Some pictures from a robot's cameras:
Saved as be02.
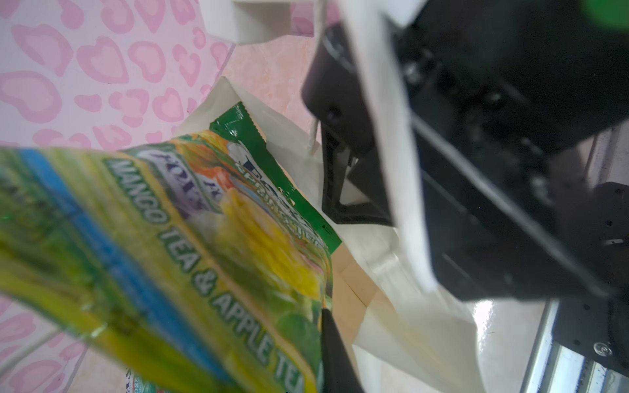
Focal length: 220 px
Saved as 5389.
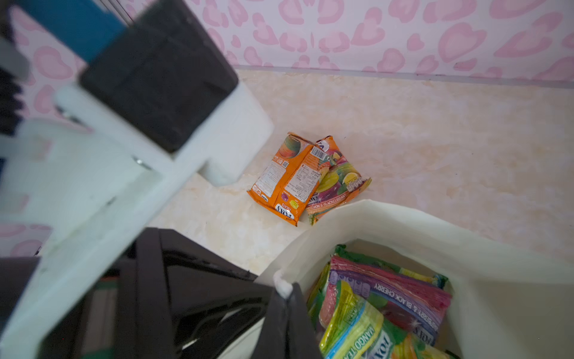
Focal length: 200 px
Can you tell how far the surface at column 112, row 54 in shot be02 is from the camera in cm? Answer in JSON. {"value_cm": 40.8}
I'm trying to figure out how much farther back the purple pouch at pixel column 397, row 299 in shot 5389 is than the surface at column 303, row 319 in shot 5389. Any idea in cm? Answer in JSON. {"value_cm": 13.3}
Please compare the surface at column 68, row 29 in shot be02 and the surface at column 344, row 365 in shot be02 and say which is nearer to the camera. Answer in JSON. {"value": "surface at column 344, row 365 in shot be02"}
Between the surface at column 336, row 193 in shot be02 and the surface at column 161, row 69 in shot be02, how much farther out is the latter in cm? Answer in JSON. {"value_cm": 36.0}
